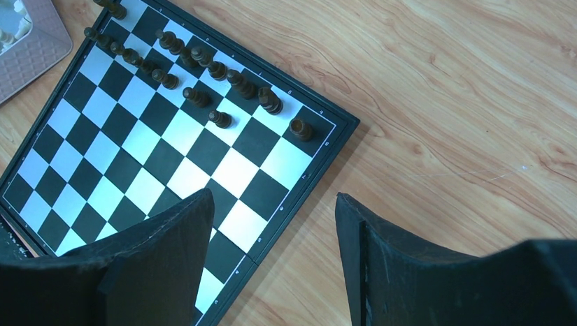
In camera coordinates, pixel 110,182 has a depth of 32 cm.
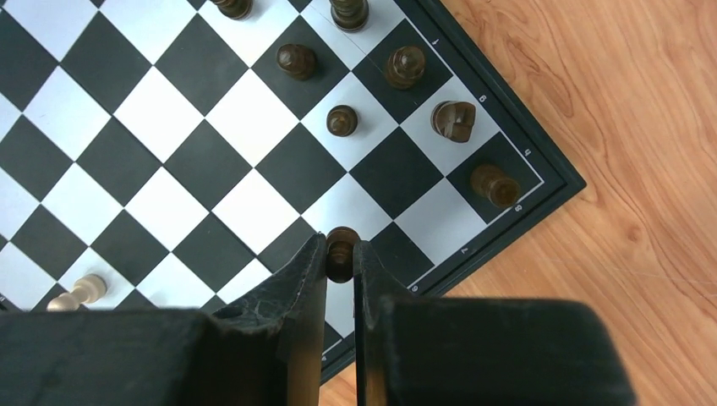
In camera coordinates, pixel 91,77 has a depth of 19 cm.
